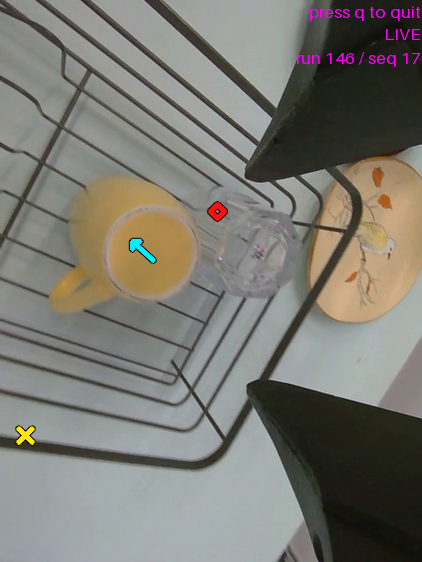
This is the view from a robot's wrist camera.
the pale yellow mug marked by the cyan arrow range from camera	0.187 m
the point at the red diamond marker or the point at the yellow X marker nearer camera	the point at the red diamond marker
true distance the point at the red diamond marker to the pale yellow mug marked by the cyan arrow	0.091 m
